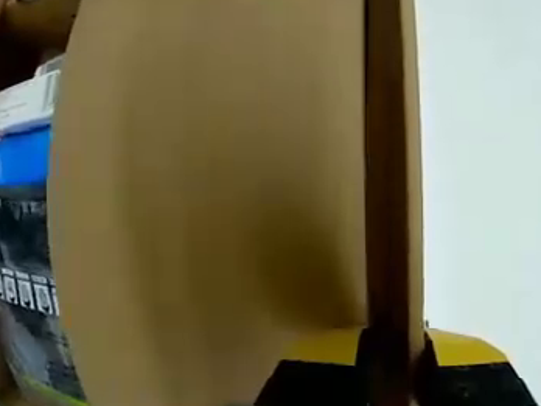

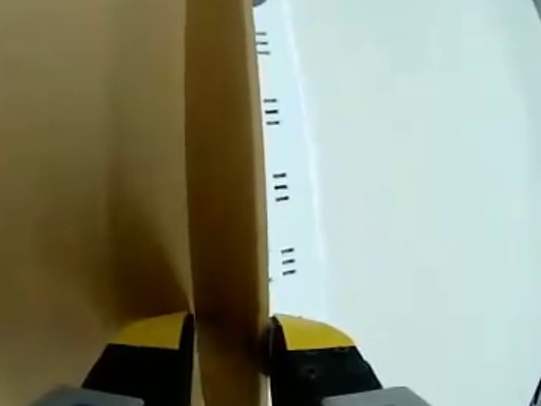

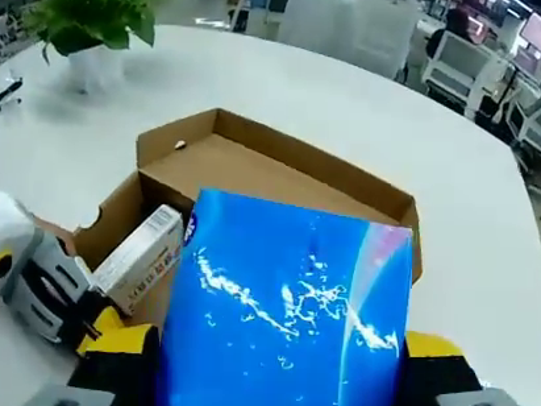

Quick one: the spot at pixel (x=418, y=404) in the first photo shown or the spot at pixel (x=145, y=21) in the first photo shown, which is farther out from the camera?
The spot at pixel (x=145, y=21) in the first photo shown
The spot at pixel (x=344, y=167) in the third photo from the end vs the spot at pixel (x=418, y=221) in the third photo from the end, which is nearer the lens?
The spot at pixel (x=418, y=221) in the third photo from the end
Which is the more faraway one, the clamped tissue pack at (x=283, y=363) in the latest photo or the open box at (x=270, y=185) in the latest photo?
The open box
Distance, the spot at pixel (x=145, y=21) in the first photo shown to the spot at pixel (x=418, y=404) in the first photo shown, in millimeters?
222mm
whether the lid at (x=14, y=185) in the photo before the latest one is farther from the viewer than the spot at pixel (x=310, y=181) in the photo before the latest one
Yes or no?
No
